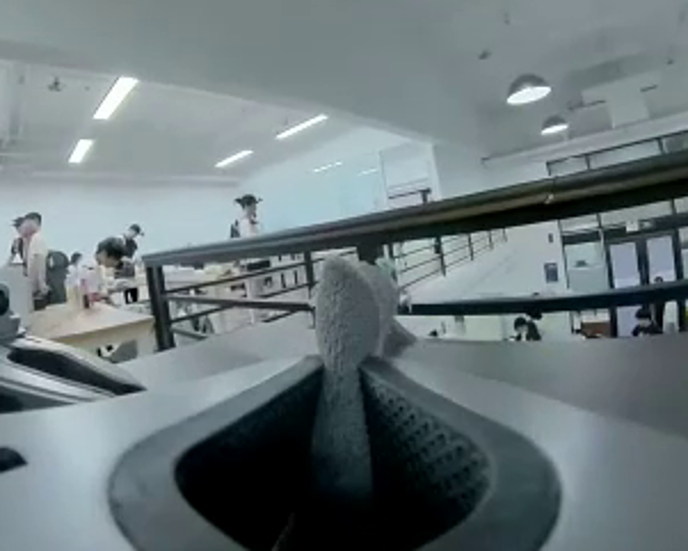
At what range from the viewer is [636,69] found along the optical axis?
386.6 centimetres

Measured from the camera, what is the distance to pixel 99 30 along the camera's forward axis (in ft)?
4.649

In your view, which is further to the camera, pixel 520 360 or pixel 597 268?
pixel 597 268

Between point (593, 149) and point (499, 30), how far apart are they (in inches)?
138.32

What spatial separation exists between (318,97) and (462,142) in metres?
3.333

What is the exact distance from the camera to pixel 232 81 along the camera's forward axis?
216.0cm

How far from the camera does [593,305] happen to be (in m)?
0.579

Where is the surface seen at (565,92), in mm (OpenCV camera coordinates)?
(3841, -2939, 4726)

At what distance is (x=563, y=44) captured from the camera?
12.024 feet

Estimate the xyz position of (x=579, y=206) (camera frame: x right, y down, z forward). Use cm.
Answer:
(42.3, -10.6, 54.2)

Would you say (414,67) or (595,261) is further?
(595,261)

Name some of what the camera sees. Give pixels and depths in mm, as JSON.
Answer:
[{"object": "cloth", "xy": [355, 305], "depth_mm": 115}]

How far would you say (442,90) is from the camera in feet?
14.658

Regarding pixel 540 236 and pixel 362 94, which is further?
pixel 540 236

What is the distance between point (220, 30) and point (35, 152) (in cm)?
513.7

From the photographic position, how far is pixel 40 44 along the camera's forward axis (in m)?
1.202

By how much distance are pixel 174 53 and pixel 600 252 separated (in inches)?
321.99

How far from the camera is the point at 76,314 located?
148.4 centimetres
